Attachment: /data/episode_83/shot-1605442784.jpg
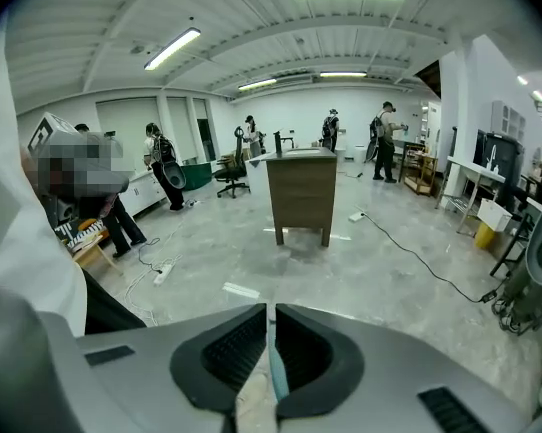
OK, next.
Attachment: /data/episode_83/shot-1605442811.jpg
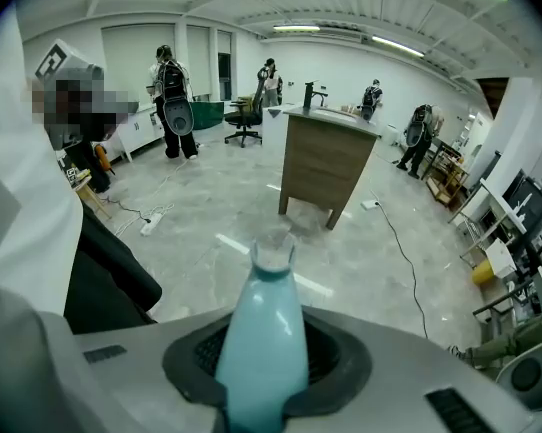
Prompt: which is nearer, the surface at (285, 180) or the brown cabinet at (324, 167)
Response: brown cabinet at (324, 167)

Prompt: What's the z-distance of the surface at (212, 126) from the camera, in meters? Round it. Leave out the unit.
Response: 3.1

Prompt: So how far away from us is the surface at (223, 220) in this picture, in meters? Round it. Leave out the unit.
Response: 1.1

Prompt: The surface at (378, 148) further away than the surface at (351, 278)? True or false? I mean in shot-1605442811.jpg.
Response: True.

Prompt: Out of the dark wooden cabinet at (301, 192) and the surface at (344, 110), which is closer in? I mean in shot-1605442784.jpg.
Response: dark wooden cabinet at (301, 192)

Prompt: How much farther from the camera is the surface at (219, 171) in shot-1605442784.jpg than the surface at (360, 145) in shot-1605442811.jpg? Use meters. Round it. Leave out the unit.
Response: 1.9

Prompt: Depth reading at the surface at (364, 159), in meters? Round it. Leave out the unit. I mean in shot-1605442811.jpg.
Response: 0.7

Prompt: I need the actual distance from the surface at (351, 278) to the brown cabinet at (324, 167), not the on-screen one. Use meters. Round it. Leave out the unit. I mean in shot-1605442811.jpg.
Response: 0.7

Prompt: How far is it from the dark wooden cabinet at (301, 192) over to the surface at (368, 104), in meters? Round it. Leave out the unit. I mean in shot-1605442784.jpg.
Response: 4.8

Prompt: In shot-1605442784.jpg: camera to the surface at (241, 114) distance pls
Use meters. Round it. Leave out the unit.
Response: 5.0

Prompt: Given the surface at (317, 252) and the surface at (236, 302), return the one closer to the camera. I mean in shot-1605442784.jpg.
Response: surface at (236, 302)

